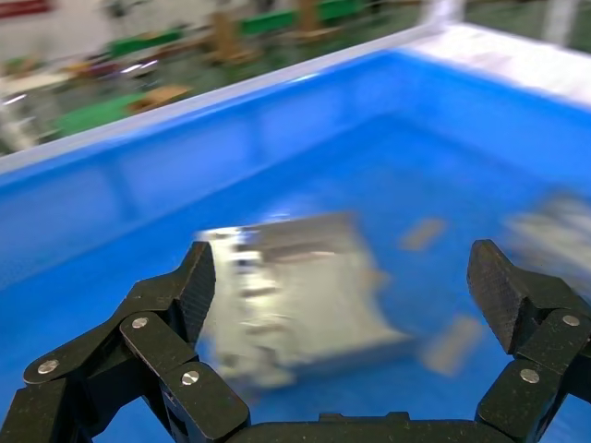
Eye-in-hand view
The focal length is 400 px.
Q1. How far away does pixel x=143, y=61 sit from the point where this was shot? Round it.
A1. 119 inches

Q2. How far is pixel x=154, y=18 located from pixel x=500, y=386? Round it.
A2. 152 inches

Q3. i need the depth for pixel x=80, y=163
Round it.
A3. 12 inches

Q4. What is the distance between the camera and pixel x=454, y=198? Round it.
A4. 15 inches

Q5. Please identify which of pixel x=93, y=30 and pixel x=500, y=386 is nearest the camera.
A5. pixel x=500, y=386

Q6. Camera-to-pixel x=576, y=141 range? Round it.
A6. 14 inches

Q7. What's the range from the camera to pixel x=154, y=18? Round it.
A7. 132 inches

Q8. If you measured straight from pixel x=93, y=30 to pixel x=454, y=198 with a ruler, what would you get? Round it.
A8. 145 inches

